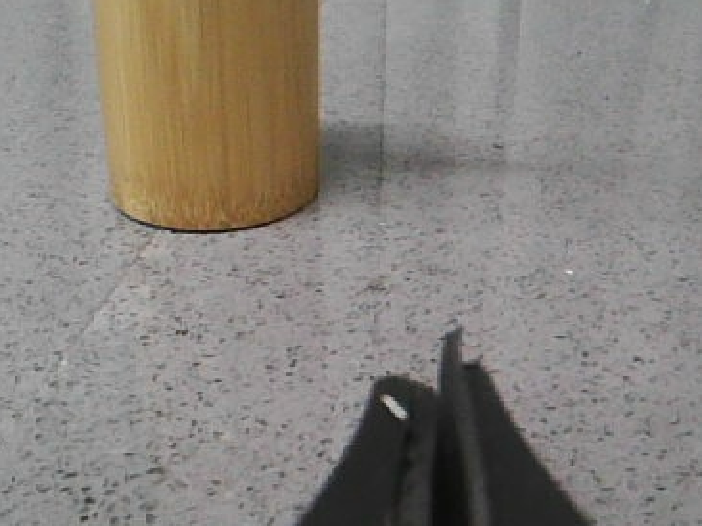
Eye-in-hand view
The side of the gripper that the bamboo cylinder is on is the left.
